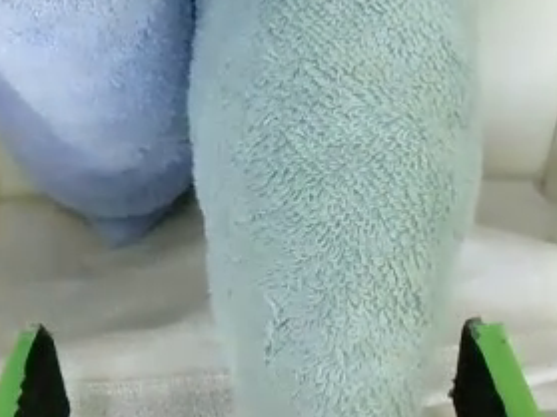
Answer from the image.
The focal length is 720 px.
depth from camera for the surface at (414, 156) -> 13.0 cm.
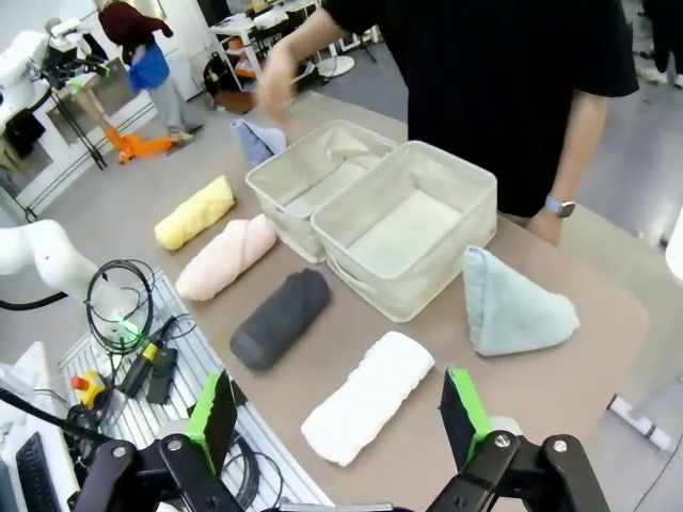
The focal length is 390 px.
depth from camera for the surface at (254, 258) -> 81.0 cm.
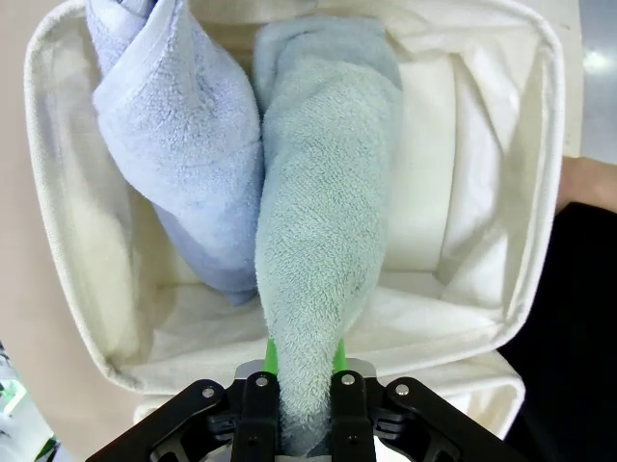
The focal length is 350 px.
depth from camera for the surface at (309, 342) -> 10.8 cm.
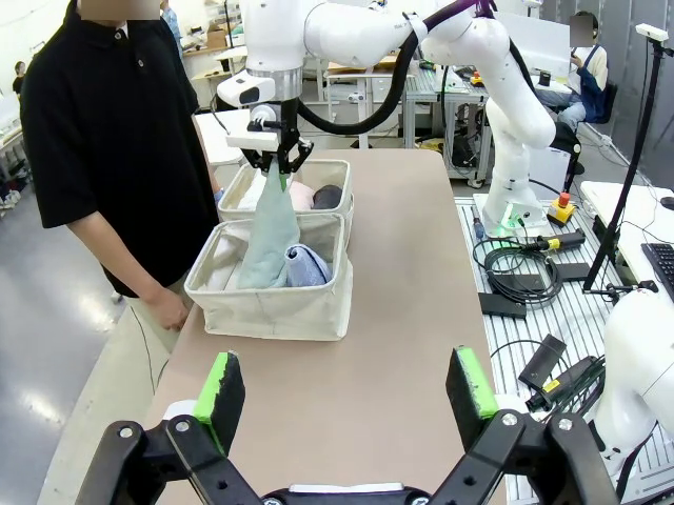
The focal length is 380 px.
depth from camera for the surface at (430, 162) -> 117.1 cm.
